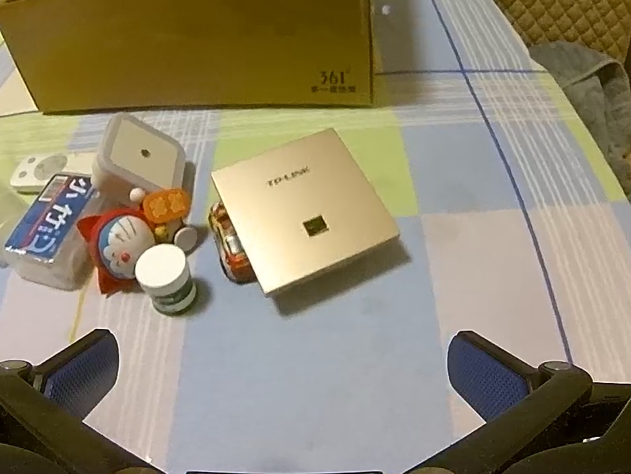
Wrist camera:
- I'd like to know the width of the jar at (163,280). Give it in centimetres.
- 2.9 centimetres.
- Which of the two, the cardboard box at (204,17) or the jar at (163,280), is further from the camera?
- The cardboard box.
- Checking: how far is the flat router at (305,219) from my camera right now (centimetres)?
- 29.2 centimetres.
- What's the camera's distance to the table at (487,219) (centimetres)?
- 31.7 centimetres.
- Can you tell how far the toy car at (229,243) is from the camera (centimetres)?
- 30.4 centimetres.
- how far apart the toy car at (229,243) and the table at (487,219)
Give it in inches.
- 6.6 inches.
